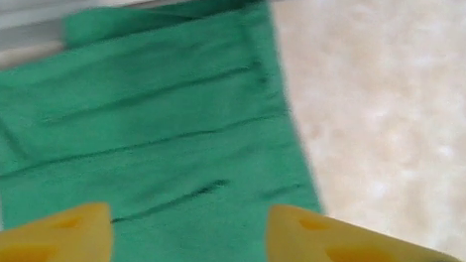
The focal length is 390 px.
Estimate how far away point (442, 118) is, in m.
0.379
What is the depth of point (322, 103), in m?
0.318
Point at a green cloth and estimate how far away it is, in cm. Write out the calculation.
Position in the image: (160, 120)
Edges: (2, 207), (294, 132)
Span in pixels = sqrt((294 - 2)**2 + (207 - 132)**2) = 301 px
Actual span ~ 19.4 cm
Depth = focal length * actual span / span in pixels = 390 * 19.4 / 301 = 25.1 cm
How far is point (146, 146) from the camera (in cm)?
23.9
